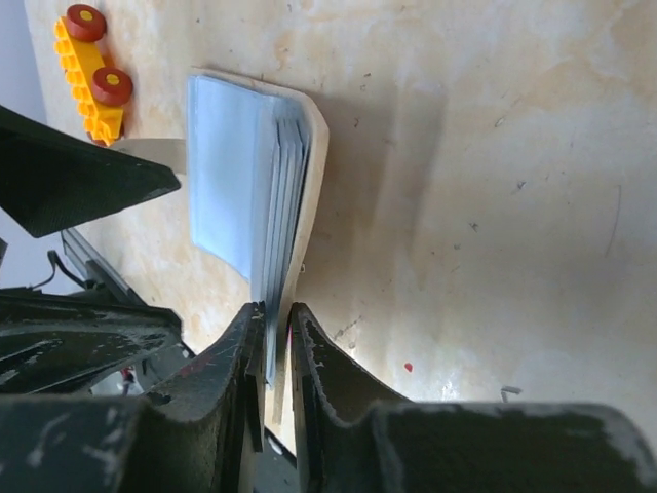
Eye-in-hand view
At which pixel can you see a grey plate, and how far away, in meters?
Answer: Not found
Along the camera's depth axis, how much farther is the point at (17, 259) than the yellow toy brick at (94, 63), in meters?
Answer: 0.358
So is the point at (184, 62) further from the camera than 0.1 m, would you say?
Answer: Yes
